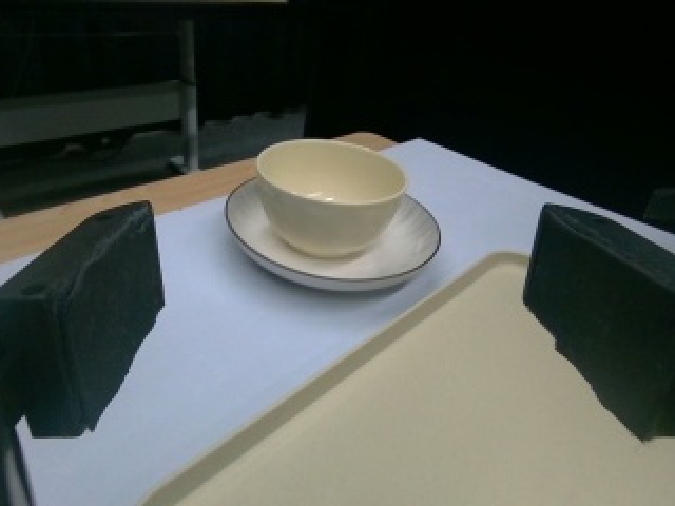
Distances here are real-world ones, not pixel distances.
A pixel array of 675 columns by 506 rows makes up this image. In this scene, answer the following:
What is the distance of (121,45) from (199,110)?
0.545 m

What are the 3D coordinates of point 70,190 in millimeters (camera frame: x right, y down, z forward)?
(-1034, -241, 1717)

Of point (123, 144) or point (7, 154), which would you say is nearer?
point (7, 154)

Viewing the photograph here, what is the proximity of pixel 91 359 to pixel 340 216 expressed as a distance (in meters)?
0.259

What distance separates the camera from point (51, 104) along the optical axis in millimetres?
1443

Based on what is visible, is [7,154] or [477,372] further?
[7,154]

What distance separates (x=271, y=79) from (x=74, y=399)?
2.658 m

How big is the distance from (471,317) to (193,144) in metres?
1.696

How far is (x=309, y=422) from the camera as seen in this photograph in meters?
0.250

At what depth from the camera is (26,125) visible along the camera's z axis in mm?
1423

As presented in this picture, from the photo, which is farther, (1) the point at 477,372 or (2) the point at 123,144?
(2) the point at 123,144

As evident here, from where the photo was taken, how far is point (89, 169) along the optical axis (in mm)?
1879

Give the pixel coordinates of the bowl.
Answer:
[330,195]

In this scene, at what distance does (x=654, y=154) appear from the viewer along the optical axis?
28.74 inches

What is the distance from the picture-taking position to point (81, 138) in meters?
1.968

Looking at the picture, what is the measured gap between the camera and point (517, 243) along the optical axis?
45.9 cm

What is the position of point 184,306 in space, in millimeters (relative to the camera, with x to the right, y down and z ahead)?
(-107, 38, 316)

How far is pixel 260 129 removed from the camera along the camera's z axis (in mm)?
2518
